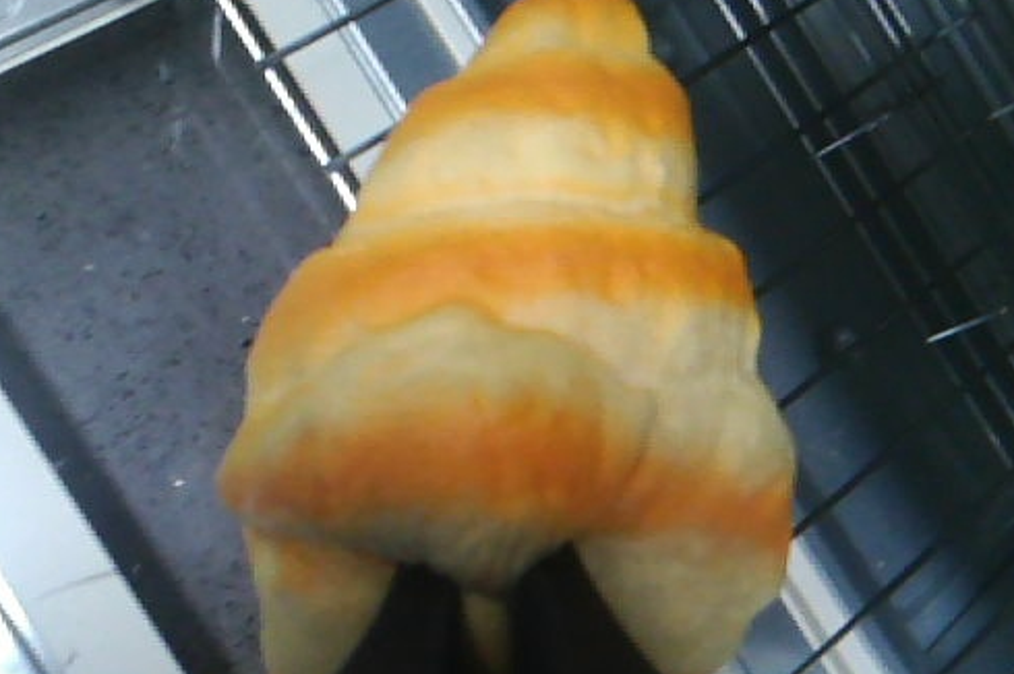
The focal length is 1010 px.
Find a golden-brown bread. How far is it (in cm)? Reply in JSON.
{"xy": [505, 375], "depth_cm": 10.7}
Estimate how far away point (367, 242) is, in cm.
12.5
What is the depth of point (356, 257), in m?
0.122
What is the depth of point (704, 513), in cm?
11.9
